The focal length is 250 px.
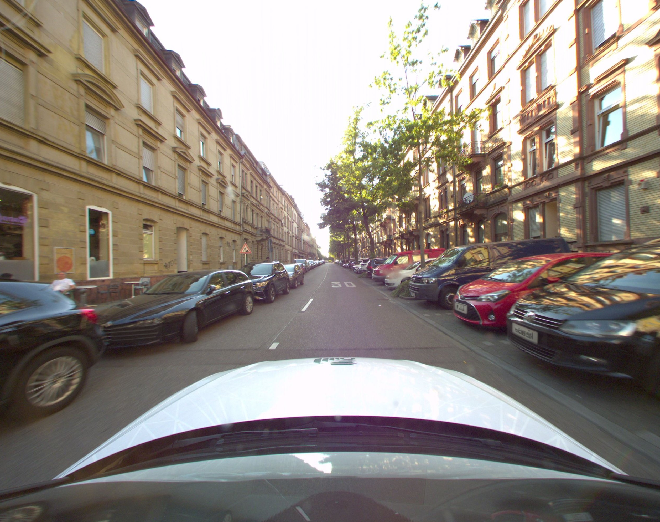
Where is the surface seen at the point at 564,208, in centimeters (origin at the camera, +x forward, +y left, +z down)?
(1158, -1069, -235)

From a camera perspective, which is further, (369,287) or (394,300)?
(369,287)

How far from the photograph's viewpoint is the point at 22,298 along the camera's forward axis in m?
2.70

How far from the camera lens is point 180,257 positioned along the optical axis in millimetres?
16647

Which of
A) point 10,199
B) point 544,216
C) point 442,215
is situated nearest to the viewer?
point 10,199

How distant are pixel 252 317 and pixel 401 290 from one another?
20.6 feet

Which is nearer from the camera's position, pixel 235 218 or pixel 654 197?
pixel 654 197

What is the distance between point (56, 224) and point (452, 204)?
24.3 m

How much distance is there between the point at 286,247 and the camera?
173ft

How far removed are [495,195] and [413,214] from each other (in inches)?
647

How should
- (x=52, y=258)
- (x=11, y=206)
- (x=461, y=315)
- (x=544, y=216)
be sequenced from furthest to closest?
(x=544, y=216) → (x=11, y=206) → (x=52, y=258) → (x=461, y=315)

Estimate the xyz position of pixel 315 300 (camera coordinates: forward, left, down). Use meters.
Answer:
(10.39, 0.58, 1.58)

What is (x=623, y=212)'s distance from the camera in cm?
953

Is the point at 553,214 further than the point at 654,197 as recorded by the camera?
Yes

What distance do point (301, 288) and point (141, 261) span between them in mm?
8154

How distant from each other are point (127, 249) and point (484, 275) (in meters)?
14.0

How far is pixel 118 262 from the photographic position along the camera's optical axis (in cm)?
1103

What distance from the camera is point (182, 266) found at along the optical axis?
1664cm

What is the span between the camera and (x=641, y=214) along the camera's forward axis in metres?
8.83

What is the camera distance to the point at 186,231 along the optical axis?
654 inches

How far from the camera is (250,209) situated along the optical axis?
2919cm

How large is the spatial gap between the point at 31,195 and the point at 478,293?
12.9 meters

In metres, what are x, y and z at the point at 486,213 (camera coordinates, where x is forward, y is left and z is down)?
(17.31, -10.66, -3.22)
